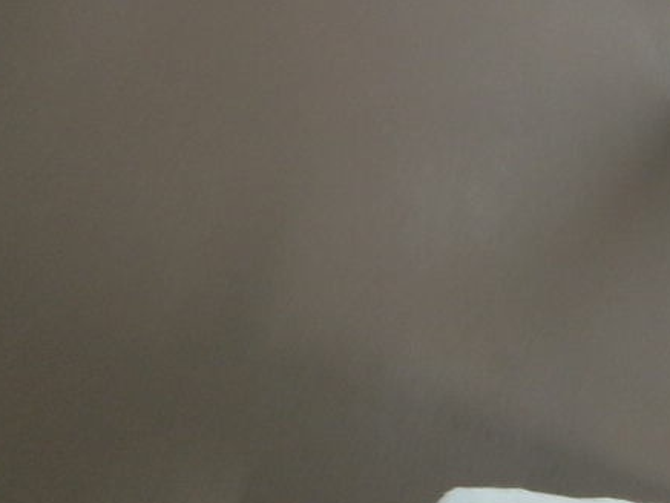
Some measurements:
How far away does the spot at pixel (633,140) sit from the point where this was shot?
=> 35.9 cm
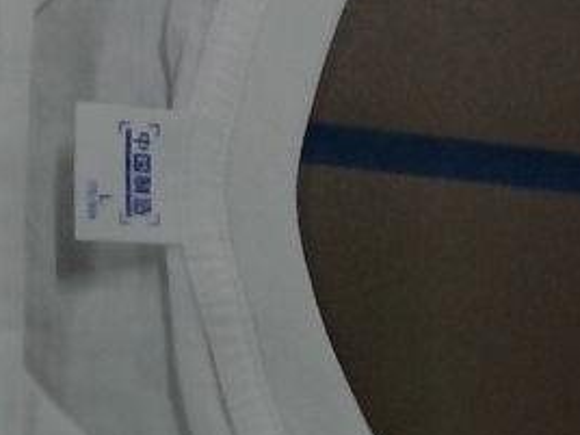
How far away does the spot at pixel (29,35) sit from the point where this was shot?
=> 22.0 cm
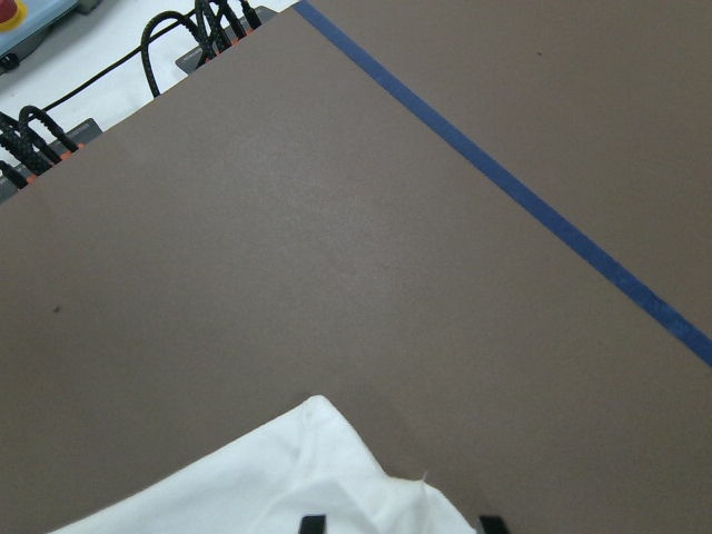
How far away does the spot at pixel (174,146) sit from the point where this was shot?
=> 29.3 cm
